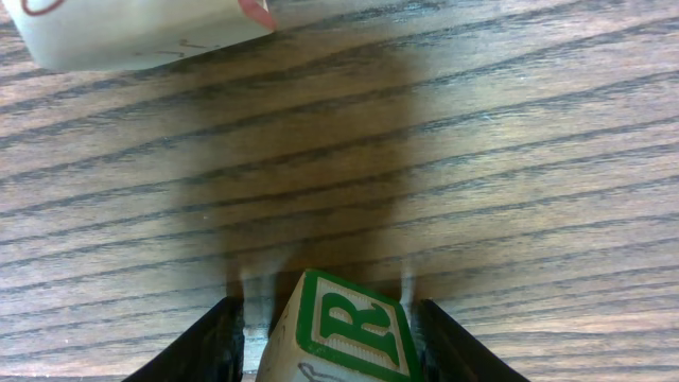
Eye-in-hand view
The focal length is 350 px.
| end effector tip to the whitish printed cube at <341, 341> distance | 0.022 metres |
